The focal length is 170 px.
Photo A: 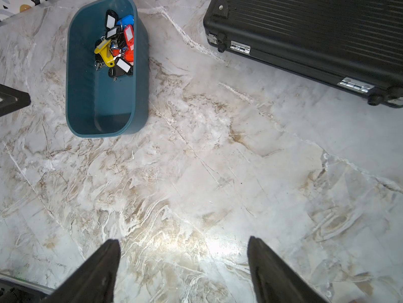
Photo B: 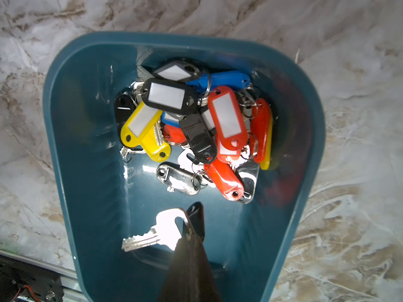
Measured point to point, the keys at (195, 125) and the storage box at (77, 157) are 10 centimeters apart.
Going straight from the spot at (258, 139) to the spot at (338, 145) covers 7 centimeters.
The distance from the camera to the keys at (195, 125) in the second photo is 14 centimeters.
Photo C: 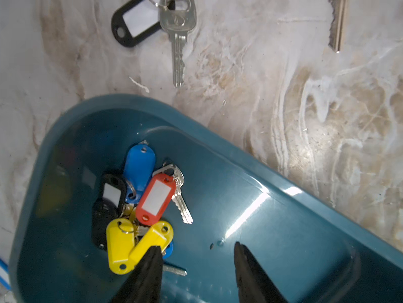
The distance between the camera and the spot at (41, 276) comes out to 11 centimeters.
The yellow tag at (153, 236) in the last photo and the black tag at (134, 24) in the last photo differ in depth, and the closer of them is the black tag.
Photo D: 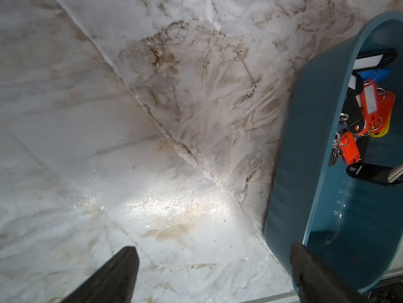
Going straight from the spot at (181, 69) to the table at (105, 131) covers 8 centimeters.
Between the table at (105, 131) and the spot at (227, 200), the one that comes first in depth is the table at (105, 131).
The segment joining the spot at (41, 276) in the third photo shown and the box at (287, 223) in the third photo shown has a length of 18 centimeters.
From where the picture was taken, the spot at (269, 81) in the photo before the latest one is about 12 centimeters away.
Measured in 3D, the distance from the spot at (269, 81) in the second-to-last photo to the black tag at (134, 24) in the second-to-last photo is 10 centimeters.
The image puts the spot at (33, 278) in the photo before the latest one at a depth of 10 centimeters.
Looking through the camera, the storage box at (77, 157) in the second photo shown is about 13 centimeters away.
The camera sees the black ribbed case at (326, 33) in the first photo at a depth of 23 centimeters.
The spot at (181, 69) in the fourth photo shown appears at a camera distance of 15 centimeters.
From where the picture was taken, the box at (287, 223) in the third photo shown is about 14 centimeters away.
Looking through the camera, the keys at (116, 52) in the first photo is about 35 centimeters away.
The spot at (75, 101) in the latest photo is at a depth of 13 centimeters.
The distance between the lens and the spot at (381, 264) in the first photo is 26 centimeters.
